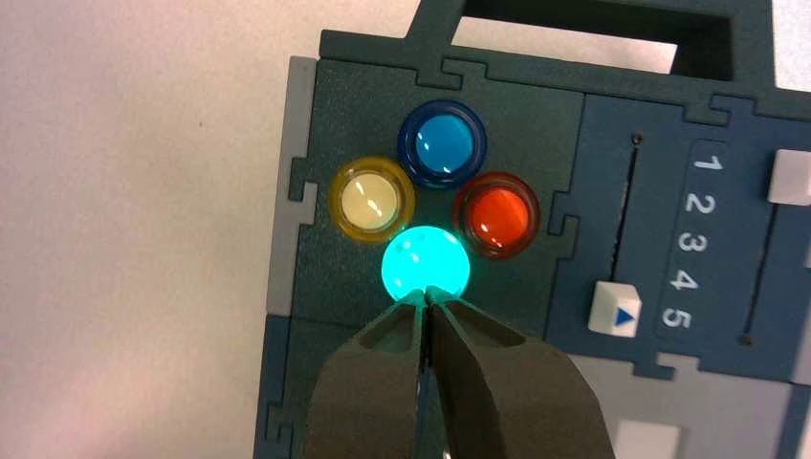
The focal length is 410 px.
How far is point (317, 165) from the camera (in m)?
0.155
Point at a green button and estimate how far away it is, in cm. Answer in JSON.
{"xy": [426, 264], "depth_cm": 14.8}
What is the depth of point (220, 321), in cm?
25.3
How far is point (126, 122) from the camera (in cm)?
24.2
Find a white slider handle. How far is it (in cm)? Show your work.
Location: (614, 308)
Edge pixels: (611, 334), (619, 283)
Size in pixels = √((619 − 611)² + (334 − 283)²) = 52 px
Real size ≈ 1.9 cm
Depth = focal length × real size ÷ size in pixels = 410 × 1.9 ÷ 52 = 15.0 cm
